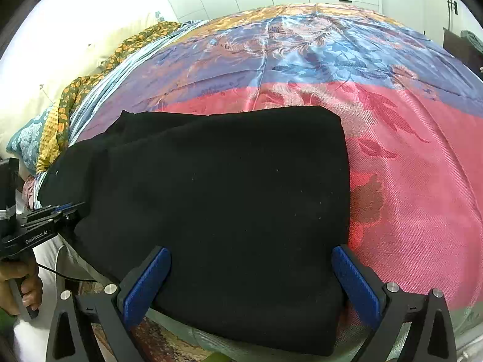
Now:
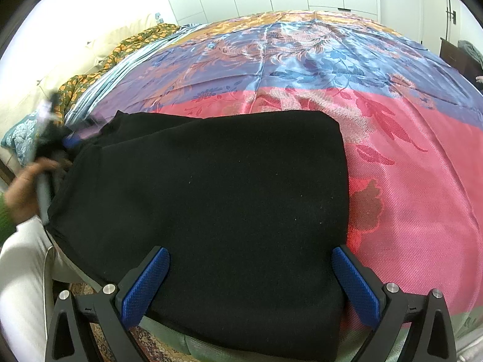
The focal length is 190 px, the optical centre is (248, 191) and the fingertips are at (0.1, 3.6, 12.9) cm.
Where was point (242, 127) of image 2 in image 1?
[244, 125]
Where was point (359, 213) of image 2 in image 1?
[361, 207]
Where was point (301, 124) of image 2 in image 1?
[302, 120]
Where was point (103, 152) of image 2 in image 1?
[110, 153]
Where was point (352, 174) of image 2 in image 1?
[354, 169]
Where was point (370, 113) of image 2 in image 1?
[372, 107]
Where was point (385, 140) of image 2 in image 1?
[388, 133]
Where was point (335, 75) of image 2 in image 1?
[336, 68]
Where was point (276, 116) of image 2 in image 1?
[279, 112]
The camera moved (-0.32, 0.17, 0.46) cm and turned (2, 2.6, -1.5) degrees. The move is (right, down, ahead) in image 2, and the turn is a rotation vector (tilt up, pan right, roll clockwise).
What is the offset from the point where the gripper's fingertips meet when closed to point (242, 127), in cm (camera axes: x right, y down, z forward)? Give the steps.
In image 1: (244, 125)
Lens distortion: small
Without the rotation = (244, 125) rotated by (-2, -2.6, 1.5) degrees = (237, 132)
Shift in x = 237 - 242 = -5 px, too small to triangulate
Depth ~ 15.1 cm
Right of the camera ~ -0.5 cm
Down from the camera ~ -5.3 cm
Offset = (right, down, depth) - fingertips = (-0.5, -5.3, 15.1) - (0.1, 3.6, 12.9) = (-0.6, -8.9, 2.2) cm
Would closing now pinch that exact spot? no
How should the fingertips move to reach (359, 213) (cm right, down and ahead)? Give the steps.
In image 1: (361, 207)
Lens distortion: noticeable, but triangulation still works here
Without the rotation = (361, 207) rotated by (-2, -2.6, 1.5) degrees = (349, 216)
Shift in x = 349 - 359 = -10 px
Pixels from centre = 349 - 248 = 101 px
Depth = (focal length * move right - pixels from centre * move ahead) / shift = (190 * (-0.32) - 101 * 0.46) / (-10) = (-60.8 - 46.46) / (-10) = -107.26 / (-10) = 10.7 cm
Right of the camera ~ 7.2 cm
Down from the camera ~ 1.4 cm
Offset = (right, down, depth) - fingertips = (7.2, 1.4, 10.7) - (0.1, 3.6, 12.9) = (7.1, -2.2, -2.2) cm
Would closing now pinch that exact spot? no
